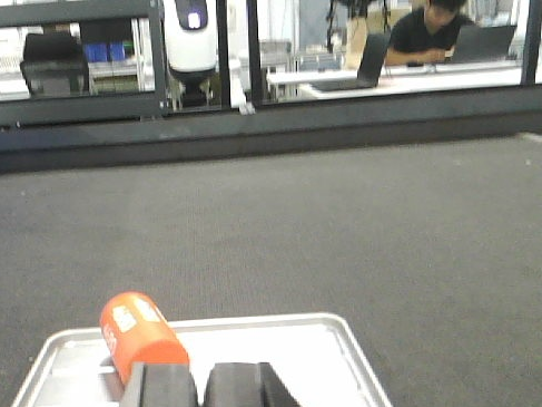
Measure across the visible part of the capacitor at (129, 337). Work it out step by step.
Physical size ≈ 4.4 cm
Edges: (107, 346), (167, 323)
Size in pixels = sqrt((167 - 107)^2 + (346 - 323)^2) = 64 px
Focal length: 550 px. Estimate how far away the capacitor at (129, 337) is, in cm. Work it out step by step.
Depth = focal length * physical size / size in pixels = 550 * 4.4 / 64 = 37.8 cm
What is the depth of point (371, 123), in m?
1.01
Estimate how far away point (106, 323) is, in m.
0.40
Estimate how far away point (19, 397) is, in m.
0.35
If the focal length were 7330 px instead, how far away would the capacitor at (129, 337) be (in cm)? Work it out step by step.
Depth = focal length * physical size / size in pixels = 7330 * 4.4 / 64 = 503.9 cm
